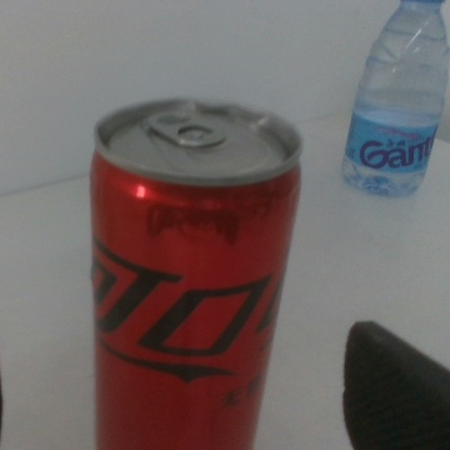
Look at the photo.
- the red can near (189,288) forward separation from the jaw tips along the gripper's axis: 4.5 cm
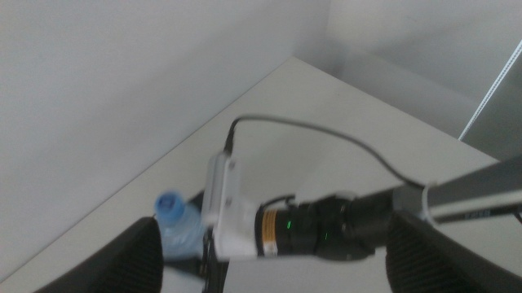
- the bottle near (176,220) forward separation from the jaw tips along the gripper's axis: 26.1 cm
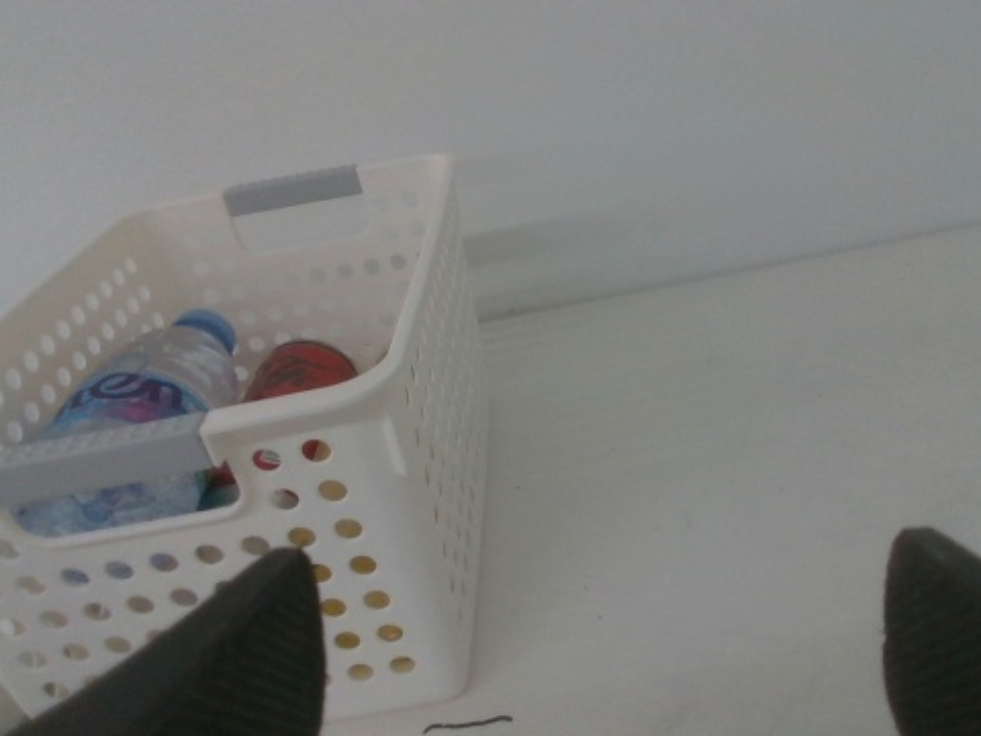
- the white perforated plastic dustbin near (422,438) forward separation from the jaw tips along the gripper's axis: 18.1 cm
